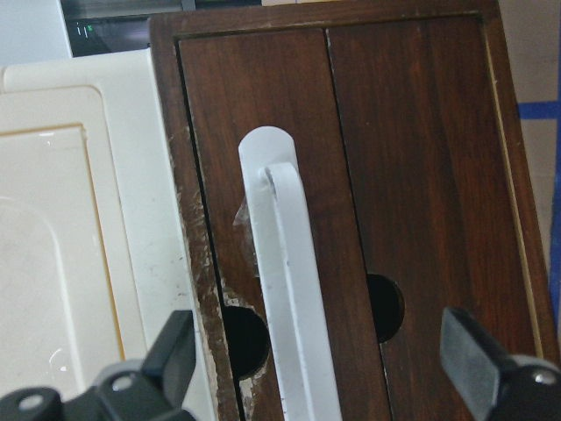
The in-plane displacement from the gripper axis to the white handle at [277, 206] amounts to 1.7 cm to the left and 3.4 cm up.
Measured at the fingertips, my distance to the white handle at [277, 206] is 4.8 cm.
